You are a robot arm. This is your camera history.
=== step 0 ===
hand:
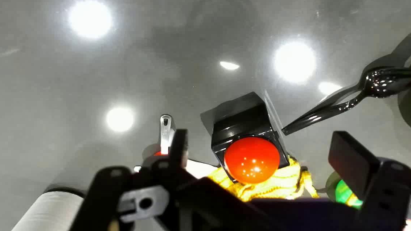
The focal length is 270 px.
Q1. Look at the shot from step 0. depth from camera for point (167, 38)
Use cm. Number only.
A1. 44.0

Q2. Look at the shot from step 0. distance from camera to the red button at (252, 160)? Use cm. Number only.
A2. 41.7

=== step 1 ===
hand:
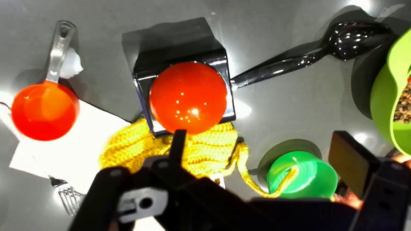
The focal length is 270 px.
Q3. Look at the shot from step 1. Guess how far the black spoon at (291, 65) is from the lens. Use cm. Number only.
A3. 38.0

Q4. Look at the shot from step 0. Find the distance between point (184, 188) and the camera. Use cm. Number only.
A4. 9.3

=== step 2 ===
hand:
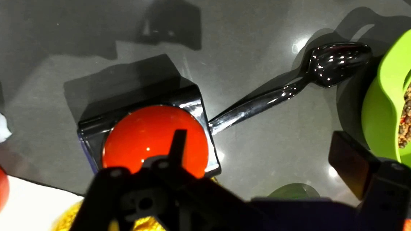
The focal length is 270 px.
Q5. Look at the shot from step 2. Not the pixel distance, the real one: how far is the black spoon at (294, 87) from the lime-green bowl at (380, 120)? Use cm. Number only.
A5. 11.0

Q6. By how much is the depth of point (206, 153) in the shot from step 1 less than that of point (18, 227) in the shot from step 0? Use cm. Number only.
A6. 13.0

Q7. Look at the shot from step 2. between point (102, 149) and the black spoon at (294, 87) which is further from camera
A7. black spoon at (294, 87)

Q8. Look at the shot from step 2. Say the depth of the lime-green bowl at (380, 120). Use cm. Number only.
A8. 32.0

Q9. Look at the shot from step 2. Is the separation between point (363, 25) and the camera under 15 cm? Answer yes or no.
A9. no

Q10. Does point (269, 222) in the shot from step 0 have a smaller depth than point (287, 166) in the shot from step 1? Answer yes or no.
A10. yes

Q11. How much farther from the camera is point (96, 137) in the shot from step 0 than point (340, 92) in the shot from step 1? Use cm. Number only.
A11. 12.8

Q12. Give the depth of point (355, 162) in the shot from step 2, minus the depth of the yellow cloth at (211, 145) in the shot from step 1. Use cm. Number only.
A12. -28.7

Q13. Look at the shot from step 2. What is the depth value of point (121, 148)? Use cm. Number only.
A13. 21.2

